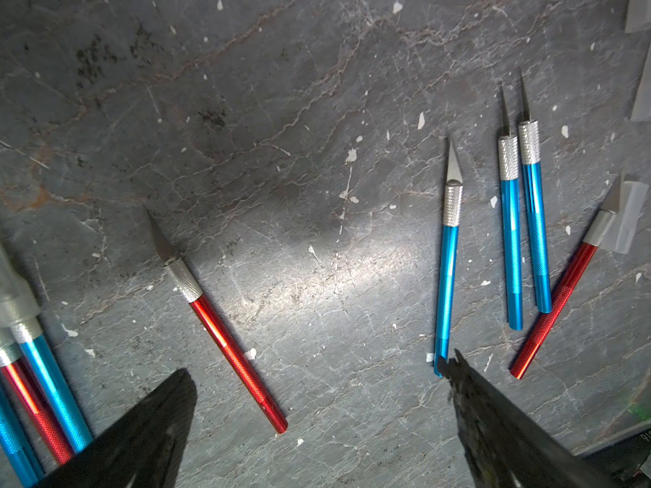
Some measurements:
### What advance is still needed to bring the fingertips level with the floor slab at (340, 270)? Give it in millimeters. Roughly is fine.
59

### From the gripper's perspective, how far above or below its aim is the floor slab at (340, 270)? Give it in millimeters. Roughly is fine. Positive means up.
+7

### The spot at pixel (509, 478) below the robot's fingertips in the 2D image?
yes

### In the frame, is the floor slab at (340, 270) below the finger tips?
no

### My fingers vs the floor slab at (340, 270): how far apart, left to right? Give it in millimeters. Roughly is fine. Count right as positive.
+9

